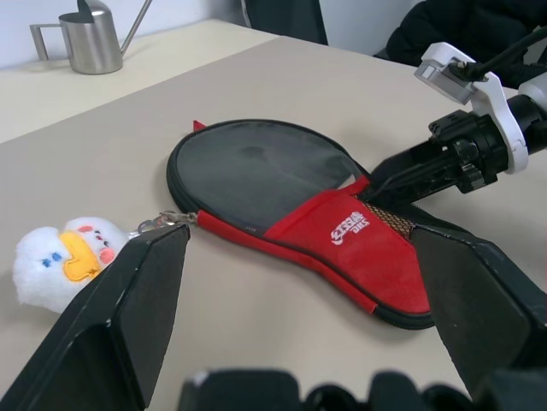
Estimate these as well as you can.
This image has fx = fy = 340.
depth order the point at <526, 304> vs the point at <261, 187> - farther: the point at <261, 187>
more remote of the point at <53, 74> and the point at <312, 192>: the point at <53, 74>
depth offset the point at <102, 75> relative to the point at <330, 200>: 24.5 cm
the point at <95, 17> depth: 48.1 cm
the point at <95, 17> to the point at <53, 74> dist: 10.8 cm
